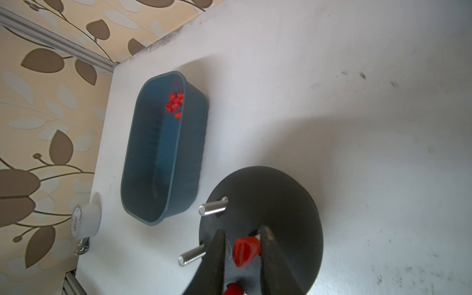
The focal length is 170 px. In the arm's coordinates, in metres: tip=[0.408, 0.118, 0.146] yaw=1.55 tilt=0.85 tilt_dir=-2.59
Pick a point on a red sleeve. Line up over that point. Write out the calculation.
Red sleeve: pixel (244, 250)
Where the gripper would land: (241, 238)
Offset right in the image ~ 0.005 m
Offset up in the image ~ -0.004 m
Image right, in the arm's axes = (cos(yaw), sin(yaw)) = (cos(1.55), sin(1.55)) = (0.021, 1.000)
Image up, in the arm's axes = (-sin(yaw), cos(yaw)) = (-1.000, 0.021)
Move = offset right * image right + offset up * image up = 0.005 * (0.021, 1.000) + (-0.004) * (-1.000, 0.021) = (0.004, 0.005) m
Target = tip + move = (0.408, 0.118) + (0.004, 0.005) = (0.412, 0.123) m
Length of the move = sqrt(0.004**2 + 0.005**2) = 0.006 m
Lined up before the move (within 0.02 m)? 0.006 < 0.02, so yes
